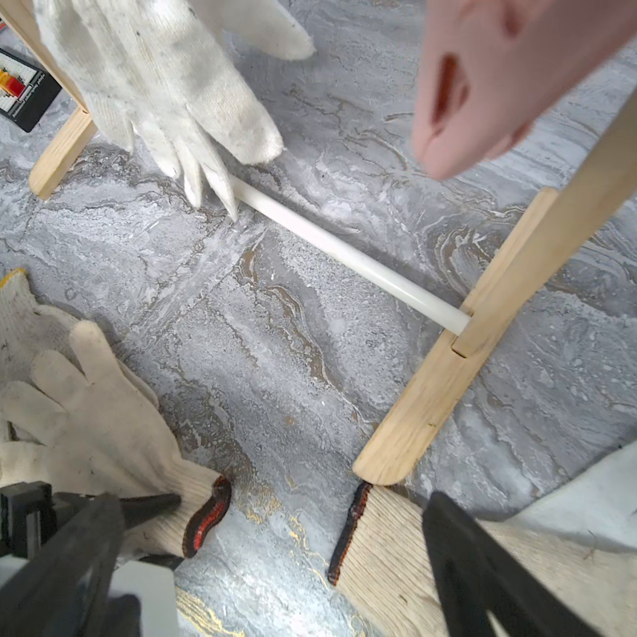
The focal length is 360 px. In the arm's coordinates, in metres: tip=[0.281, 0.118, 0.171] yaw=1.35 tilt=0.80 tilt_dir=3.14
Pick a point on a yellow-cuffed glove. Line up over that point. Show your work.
Yellow-cuffed glove: pixel (1, 315)
Spot straight below the gripper: (326, 466)
Gap right in the picture ~ -0.310 m
Gap up in the picture ~ 0.119 m
Picture right, in the arm's axes = (cos(yaw), sin(yaw)) = (cos(1.35), sin(1.35)) = (0.219, 0.976)
Picture up, in the arm's axes = (-sin(yaw), cos(yaw)) = (-0.976, 0.219)
Move = gap right * picture right + gap up * picture up = -0.310 * (0.219, 0.976) + 0.119 * (-0.976, 0.219) = (-0.184, -0.276) m
New position = tip + move = (0.281, 0.118) + (-0.184, -0.276) = (0.097, -0.158) m
Distance to move = sqrt((-0.184)**2 + (-0.276)**2) = 0.332 m
Lined up before the move (within 0.02 m)? 0.332 >= 0.02, so no
